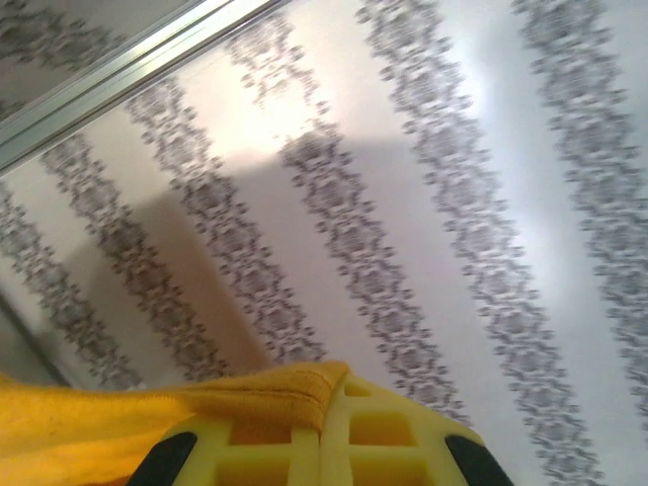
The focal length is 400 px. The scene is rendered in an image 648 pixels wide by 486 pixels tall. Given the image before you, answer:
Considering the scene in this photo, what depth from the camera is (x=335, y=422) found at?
0.068m

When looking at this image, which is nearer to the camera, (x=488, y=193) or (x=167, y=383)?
(x=488, y=193)

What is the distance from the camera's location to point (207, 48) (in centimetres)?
40.8

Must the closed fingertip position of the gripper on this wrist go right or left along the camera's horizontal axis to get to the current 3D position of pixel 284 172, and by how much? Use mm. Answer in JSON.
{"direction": "left", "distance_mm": 39}

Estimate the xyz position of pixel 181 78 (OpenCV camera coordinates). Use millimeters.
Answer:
(-147, -182, 430)

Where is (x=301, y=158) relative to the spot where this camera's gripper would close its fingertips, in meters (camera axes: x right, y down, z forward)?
(-0.019, -0.133, 0.352)

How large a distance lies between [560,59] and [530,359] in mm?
347

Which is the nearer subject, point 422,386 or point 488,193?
point 488,193

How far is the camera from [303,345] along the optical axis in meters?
0.527

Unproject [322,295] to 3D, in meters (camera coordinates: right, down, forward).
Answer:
(0.006, 0.061, 0.500)

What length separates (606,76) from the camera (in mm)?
387

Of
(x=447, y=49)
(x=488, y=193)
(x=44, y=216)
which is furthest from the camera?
(x=44, y=216)

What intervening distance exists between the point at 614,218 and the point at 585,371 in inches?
7.83

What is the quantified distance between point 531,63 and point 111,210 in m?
0.496

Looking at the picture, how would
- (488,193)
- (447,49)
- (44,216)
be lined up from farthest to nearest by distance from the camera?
(44,216), (488,193), (447,49)

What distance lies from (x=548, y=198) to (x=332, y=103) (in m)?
0.257

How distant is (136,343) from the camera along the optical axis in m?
0.552

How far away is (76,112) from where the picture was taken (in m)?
0.434

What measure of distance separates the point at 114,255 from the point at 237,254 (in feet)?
0.535

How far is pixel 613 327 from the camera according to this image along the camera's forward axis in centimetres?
47.3

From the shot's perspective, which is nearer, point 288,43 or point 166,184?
point 288,43

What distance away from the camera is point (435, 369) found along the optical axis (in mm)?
518

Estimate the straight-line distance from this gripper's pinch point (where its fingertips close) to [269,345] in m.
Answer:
0.454

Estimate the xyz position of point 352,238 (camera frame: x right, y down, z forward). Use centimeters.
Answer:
(4.2, -0.9, 47.1)

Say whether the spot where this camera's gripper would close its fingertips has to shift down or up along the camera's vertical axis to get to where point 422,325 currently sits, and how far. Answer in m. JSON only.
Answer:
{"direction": "down", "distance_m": 0.065}

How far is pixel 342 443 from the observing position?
63mm

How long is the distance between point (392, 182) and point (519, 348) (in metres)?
0.267
